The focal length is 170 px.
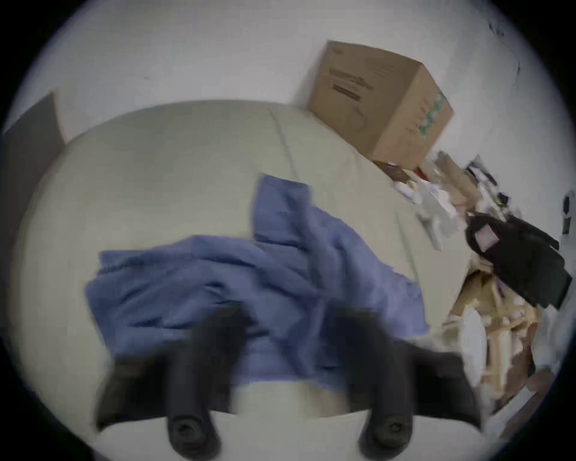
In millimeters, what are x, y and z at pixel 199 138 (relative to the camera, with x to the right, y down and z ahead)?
(-258, -269, 405)

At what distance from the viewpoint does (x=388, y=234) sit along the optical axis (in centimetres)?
36.5

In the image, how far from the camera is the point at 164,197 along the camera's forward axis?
0.264 meters

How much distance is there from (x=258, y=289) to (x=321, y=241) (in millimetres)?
120

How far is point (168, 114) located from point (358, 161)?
800 mm

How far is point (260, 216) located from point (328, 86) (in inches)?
35.27

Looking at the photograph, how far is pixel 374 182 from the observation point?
509 millimetres

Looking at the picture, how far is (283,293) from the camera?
0.208 metres

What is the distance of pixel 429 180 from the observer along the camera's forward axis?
77.9 cm

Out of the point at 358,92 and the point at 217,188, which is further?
the point at 358,92

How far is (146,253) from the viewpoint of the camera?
19.0cm

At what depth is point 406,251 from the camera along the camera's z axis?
350 mm

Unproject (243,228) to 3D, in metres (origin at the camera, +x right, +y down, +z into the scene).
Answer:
(-0.074, -0.005, 0.274)

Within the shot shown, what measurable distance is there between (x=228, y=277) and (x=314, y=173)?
33.4cm

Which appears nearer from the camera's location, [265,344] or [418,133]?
[265,344]

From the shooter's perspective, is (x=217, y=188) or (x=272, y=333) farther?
(x=217, y=188)

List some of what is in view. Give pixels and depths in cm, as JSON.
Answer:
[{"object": "shirt", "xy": [249, 280], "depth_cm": 21.3}, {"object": "cardboard box", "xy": [380, 103], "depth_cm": 49.3}]

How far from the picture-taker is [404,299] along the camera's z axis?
257 millimetres
